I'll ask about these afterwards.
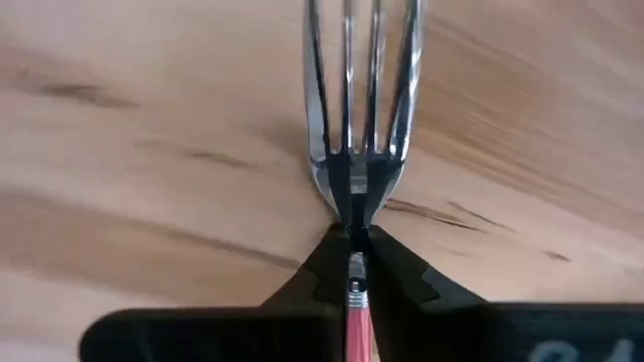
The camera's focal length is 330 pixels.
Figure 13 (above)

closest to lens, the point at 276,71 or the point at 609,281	The point at 276,71.
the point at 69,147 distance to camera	4 inches.
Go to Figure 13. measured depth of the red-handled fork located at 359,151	4 inches.
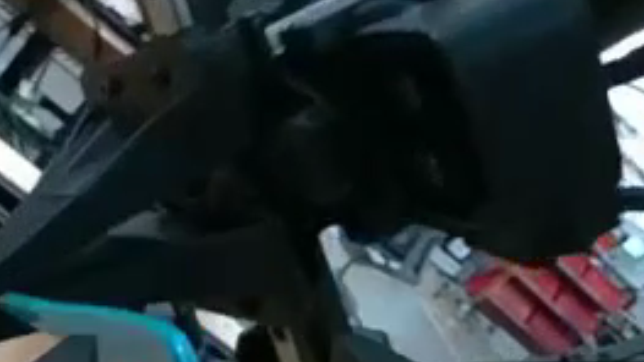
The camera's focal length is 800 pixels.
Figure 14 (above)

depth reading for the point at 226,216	8 inches.
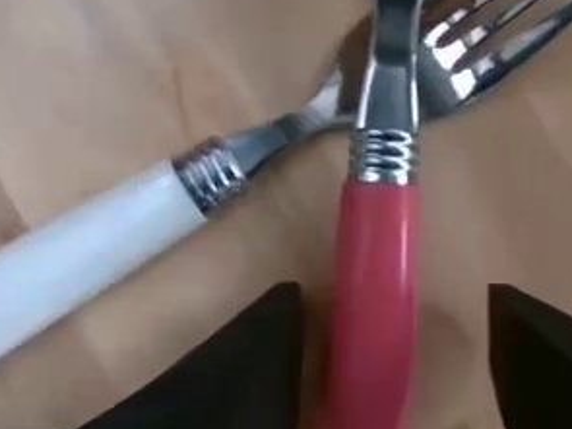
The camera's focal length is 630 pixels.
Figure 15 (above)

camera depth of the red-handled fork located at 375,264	4 inches.
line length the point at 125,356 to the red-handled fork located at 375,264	2 inches.
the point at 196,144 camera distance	5 inches.
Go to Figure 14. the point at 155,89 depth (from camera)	8 inches.
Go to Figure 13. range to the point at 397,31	3 inches.
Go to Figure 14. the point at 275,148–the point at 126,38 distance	56 inches.
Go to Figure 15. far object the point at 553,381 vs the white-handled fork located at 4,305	The white-handled fork located at 4,305.
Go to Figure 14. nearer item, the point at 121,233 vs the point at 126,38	The point at 121,233.
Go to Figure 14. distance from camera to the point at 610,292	180 inches.
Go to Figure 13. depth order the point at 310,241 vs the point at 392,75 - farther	The point at 310,241.
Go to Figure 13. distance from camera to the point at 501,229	4 inches.
